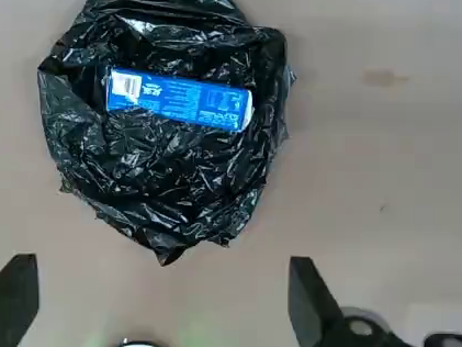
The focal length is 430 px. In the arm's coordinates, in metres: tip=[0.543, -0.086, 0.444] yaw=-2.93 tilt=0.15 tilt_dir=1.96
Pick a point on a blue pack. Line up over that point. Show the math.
Blue pack: at (222, 107)
Spot straight below the gripper: (178, 80)
Gap right in the image ≈ 0.054 m
Gap up in the image ≈ -0.034 m
Image right, in the arm's axes = (cos(yaw), sin(yaw)) = (cos(-2.93), sin(-2.93)) = (-0.978, -0.210)
Image up, in the arm's axes = (-sin(yaw), cos(yaw)) = (0.210, -0.978)
Move = gap right · image right + gap up · image up = 0.054 · (-0.978, -0.210) + (-0.034) · (0.210, -0.978) = (-0.060, 0.022) m
Target = tip + move = (0.543, -0.086) + (-0.060, 0.022) = (0.483, -0.064) m
Distance to move = √((-0.060)² + 0.022²) = 0.064 m
Lined up to begin with (within 0.02 m)? 0.064 ≥ 0.02, so no
